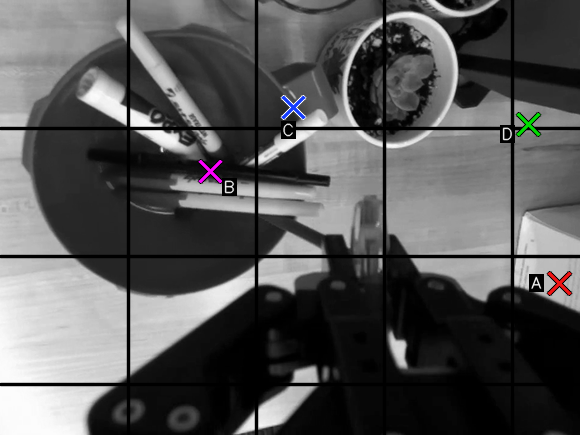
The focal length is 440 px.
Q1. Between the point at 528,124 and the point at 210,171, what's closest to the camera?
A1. point at 210,171

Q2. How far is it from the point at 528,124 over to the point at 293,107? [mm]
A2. 265

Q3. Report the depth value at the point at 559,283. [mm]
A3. 400

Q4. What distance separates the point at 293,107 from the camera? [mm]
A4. 242

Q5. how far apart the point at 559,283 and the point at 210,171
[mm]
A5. 332

